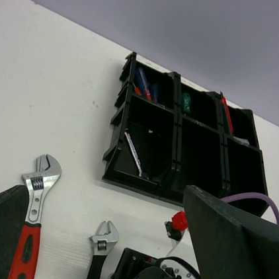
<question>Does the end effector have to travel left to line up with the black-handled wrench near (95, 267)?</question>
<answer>Yep.</answer>
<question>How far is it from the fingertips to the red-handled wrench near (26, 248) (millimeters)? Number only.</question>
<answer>276</answer>
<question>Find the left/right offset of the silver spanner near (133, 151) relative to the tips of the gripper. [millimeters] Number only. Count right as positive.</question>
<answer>43</answer>
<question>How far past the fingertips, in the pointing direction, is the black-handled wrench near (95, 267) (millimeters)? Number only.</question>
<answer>47</answer>
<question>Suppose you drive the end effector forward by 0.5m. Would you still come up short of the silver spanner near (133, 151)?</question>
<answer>Nope.</answer>
